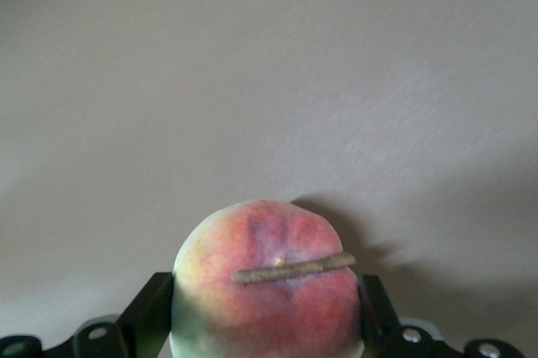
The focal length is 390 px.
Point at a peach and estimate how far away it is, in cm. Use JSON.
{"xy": [283, 333], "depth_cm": 13.0}
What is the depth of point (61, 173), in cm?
27.4
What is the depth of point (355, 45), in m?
0.187
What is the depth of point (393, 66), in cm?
17.8
